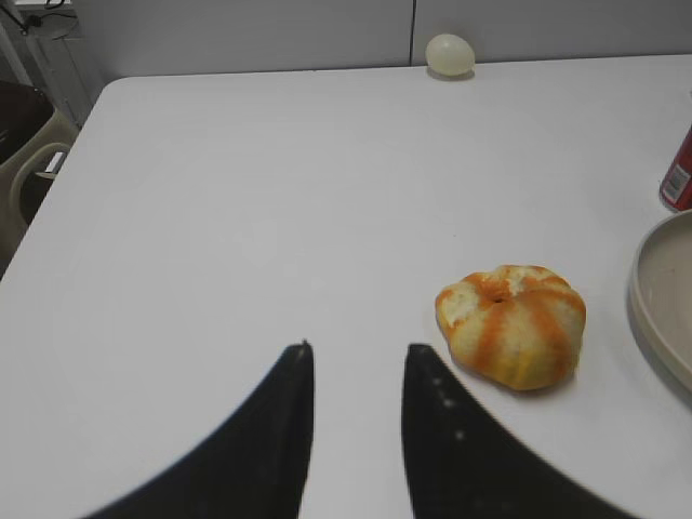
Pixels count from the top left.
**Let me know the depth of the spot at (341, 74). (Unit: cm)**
64.7

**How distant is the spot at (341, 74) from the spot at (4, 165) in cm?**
52.5

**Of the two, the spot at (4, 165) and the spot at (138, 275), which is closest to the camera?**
spot at (138, 275)

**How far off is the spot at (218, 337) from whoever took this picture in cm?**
38.5

